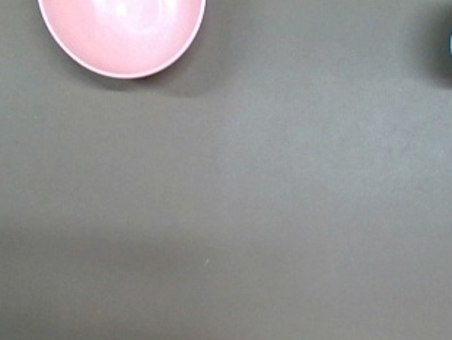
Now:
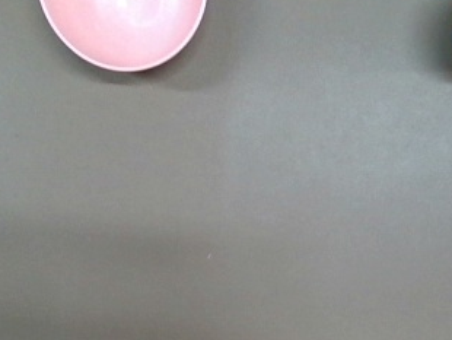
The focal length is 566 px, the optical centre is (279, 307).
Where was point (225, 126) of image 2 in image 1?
[223, 132]
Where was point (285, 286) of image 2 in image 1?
[282, 290]
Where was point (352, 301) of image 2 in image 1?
[349, 305]
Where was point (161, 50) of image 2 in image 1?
[159, 57]
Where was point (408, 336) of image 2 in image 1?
[406, 339]
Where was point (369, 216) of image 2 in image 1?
[366, 221]
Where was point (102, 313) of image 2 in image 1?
[102, 317]
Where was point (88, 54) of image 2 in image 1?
[87, 61]
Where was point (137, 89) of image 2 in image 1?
[136, 96]
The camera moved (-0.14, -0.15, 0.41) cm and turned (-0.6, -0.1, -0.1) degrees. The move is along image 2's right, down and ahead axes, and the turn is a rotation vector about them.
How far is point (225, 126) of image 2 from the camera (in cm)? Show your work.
Same point in image 1: (223, 132)
Lens distortion: small
Corrected for the turn = (223, 132) rotated by (0.6, 0.1, 0.1) degrees = (224, 125)
Shift in x = 224 − 225 = -1 px, too small to triangulate
Depth ≈ 51.2 cm
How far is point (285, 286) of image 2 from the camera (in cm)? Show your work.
Same point in image 1: (282, 290)
Lens distortion: small
Corrected for the turn = (282, 290) rotated by (0.6, 0.1, 0.1) degrees = (283, 284)
Shift in x = 283 − 285 = -2 px, too small to triangulate
Depth ≈ 54.8 cm
